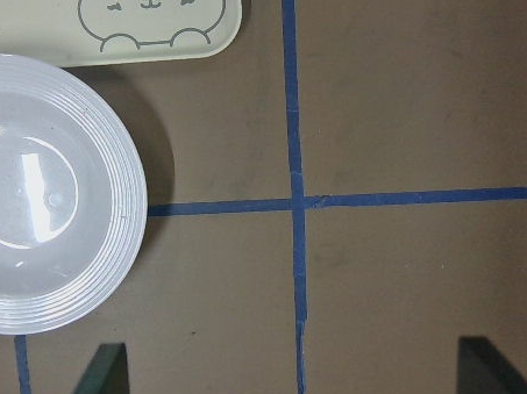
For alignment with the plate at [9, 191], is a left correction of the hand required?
yes

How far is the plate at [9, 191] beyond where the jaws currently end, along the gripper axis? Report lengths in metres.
Roughly 0.286 m.

